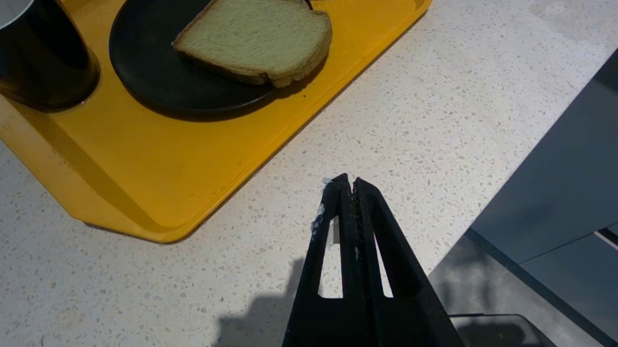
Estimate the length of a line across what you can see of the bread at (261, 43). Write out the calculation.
True span: about 15.1 cm
Edge pixels: (172, 43), (329, 43)
Apparent span = 329 - 172 = 157 px
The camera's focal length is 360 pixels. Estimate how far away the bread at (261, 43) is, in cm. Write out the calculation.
Distance = focal length * true span / apparent span = 360 * 15.1 / 157 = 34.6 cm
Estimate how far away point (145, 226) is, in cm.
29.2
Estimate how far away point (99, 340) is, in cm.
26.8
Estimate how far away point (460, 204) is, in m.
0.308
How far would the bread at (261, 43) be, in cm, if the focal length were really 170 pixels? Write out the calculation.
Distance = focal length * true span / apparent span = 170 * 15.1 / 157 = 16.4 cm
